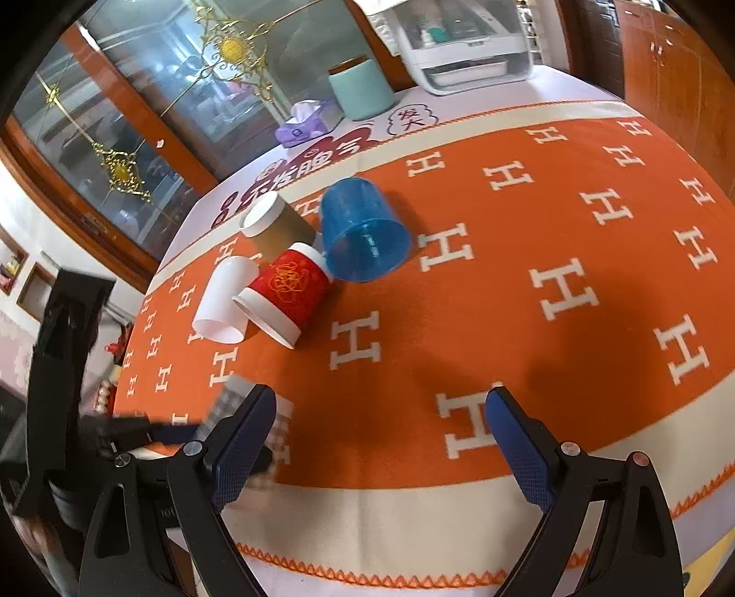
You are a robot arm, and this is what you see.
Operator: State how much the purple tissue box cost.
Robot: The photo doesn't show what the purple tissue box cost, so I can't tell.
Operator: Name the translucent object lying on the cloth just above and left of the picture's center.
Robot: It is a blue plastic cup lying on its side.
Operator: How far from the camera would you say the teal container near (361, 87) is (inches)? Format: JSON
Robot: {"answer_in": 17.3}
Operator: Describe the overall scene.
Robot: A gripper with two dark fingers reaches over a table covered by an orange cloth with a cream H pattern. Several cups are grouped on the left side of the cloth, and a tissue box, a teal container and a white appliance stand toward the back. Wood-framed glass with gold decorations and wooden cabinets are visible behind the table.
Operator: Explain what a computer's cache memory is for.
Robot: Cache memory keeps frequently used data close to the processor so it can be accessed faster.
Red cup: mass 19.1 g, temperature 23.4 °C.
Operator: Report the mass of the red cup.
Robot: The red cup's mass is 19.1 g.
